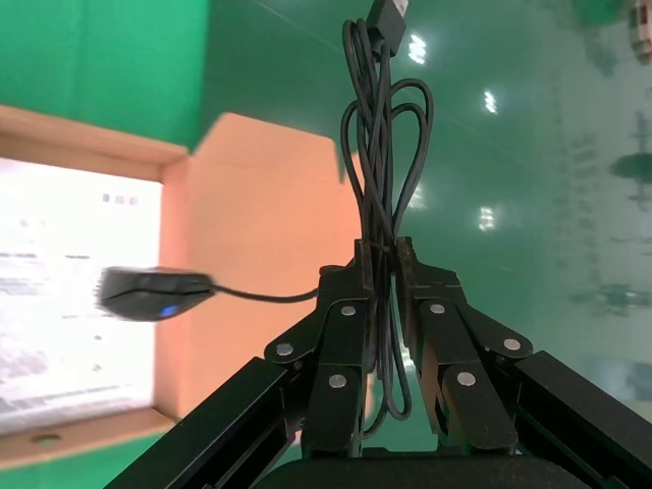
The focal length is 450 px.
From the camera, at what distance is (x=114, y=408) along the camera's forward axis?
40.8cm

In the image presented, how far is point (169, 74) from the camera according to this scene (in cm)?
46.6

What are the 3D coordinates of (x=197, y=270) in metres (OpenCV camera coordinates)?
(-0.115, 0.023, 0.407)

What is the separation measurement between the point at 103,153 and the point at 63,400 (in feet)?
0.709

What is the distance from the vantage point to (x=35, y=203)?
0.378 meters

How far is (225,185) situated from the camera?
0.433m

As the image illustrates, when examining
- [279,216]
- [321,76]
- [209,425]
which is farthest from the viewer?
[321,76]

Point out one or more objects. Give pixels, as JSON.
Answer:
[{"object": "USB plug", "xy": [388, 15]}, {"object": "mouse cord", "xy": [384, 153]}]

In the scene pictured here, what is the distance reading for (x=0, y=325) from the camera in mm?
359

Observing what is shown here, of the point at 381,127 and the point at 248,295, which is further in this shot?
the point at 248,295

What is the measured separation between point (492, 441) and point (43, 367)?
40.3cm

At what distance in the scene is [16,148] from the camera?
1.222 ft

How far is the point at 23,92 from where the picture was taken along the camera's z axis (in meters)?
0.381

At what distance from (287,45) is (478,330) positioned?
55.5 centimetres

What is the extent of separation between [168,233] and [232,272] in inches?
2.73

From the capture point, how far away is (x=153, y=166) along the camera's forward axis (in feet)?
1.448

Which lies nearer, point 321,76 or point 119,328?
point 119,328

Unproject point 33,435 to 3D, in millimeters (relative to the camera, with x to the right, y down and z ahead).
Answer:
(-228, 150, 359)
